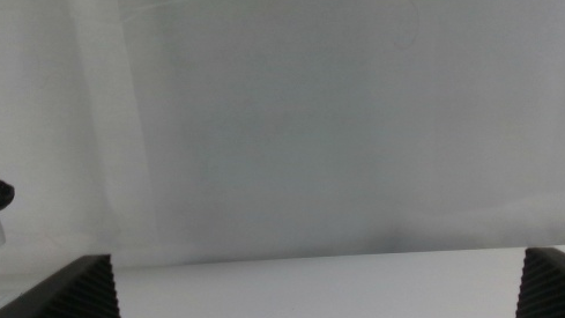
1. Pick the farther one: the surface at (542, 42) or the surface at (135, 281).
surface at (135, 281)
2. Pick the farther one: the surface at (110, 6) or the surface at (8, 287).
surface at (8, 287)
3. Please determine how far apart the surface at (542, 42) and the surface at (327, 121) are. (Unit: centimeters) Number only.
24.2
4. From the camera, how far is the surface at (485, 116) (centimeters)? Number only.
57.6
